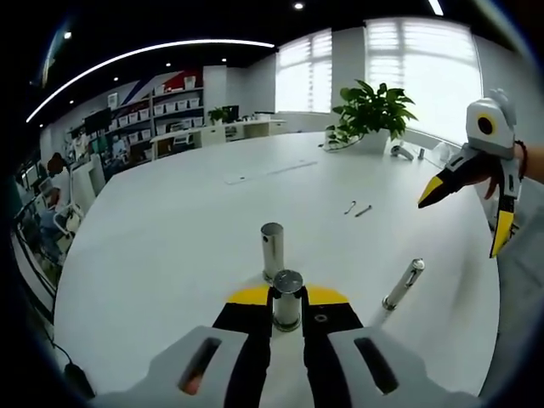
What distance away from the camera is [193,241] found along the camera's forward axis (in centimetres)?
23.0

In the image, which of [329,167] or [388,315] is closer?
[388,315]

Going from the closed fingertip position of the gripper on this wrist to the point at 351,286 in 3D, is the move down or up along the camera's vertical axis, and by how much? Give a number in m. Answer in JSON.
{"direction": "down", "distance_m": 0.027}

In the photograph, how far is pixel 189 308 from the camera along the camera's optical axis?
14.2 centimetres

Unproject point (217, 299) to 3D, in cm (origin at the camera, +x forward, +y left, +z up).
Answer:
(15.5, 6.7, -9.3)

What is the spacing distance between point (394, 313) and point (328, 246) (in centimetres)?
12.3

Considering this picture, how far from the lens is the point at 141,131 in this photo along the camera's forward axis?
324.9 cm

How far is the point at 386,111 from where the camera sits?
62.3 centimetres

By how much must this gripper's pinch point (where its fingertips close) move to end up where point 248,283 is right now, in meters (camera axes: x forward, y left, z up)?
(0.061, 0.041, -0.023)

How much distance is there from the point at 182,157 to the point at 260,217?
0.639 m

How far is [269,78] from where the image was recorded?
3.658 metres

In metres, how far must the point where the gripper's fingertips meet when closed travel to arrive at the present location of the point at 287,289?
0.011

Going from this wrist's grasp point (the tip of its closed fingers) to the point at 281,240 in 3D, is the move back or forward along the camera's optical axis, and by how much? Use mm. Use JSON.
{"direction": "forward", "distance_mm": 43}

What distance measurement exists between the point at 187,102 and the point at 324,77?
3513 millimetres

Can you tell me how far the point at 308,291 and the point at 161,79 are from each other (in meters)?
5.745

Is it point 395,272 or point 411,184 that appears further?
point 411,184

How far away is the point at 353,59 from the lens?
1.909 metres

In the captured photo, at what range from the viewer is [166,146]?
369.6 cm

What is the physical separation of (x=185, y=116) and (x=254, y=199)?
4975mm

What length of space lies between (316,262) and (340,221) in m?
0.098

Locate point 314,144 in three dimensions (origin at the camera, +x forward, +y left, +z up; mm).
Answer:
(846, -155, 313)

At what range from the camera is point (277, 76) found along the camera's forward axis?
345.0 centimetres

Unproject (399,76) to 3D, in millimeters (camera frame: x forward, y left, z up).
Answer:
(1535, -1529, 1728)

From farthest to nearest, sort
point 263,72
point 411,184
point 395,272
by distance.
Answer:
point 263,72 > point 411,184 > point 395,272

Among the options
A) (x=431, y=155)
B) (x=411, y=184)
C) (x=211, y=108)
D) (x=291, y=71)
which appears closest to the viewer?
(x=411, y=184)

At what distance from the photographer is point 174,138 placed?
3.656 meters

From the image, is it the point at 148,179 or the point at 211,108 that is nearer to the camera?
the point at 148,179
